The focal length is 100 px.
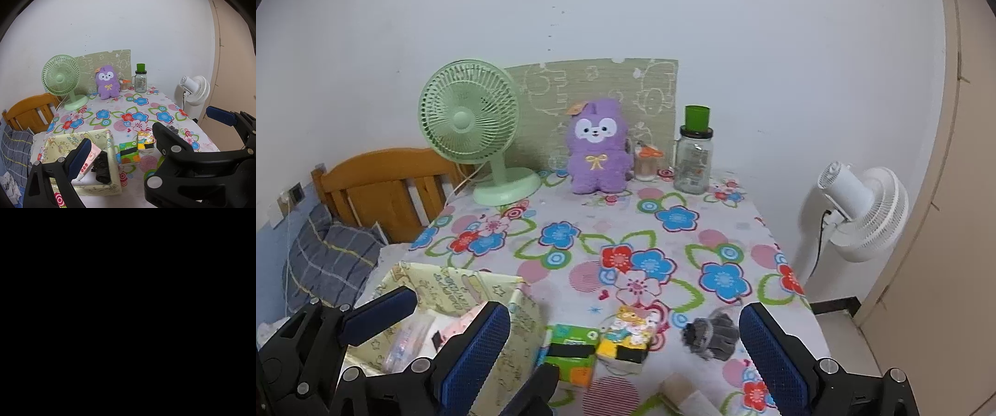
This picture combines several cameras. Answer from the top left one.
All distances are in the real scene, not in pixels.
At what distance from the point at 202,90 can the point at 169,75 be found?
1.052ft

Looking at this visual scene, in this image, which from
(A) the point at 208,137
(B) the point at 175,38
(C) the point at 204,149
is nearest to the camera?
(C) the point at 204,149

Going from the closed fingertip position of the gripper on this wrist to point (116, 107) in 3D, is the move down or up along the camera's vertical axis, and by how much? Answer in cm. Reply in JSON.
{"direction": "up", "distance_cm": 5.9}

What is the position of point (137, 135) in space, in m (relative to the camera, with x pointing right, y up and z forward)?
(0.031, -0.087, 0.357)

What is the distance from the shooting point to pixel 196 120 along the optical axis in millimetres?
1318

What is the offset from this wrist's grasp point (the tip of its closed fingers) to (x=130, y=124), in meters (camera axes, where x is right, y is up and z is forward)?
(0.009, -0.016, 0.278)

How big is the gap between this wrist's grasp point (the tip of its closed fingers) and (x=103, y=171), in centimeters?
15.0

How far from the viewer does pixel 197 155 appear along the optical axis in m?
0.044

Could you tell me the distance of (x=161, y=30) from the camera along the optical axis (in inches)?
20.94

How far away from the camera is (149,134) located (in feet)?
1.066

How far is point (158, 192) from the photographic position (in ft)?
0.106

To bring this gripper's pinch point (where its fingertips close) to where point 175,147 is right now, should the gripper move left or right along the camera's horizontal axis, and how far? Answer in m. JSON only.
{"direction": "right", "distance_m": 0.031}

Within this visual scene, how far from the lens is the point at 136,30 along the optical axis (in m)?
0.512

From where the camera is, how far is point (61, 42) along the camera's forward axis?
1.350 feet

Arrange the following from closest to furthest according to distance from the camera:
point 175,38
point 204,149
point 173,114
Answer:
point 204,149, point 173,114, point 175,38

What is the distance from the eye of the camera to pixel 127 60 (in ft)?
2.088

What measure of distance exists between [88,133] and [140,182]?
195 millimetres

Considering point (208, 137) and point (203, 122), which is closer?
point (208, 137)

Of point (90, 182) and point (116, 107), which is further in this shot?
point (116, 107)

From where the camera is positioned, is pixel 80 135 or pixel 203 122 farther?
pixel 203 122

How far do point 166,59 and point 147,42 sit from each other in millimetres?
214

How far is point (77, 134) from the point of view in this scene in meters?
0.240

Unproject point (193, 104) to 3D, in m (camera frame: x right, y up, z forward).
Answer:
(0.568, 0.062, 0.735)

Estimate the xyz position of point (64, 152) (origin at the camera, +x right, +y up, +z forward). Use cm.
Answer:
(-21.5, -13.6, 26.1)

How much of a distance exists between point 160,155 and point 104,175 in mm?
179

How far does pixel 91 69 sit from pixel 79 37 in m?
0.258

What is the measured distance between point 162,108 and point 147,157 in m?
0.288
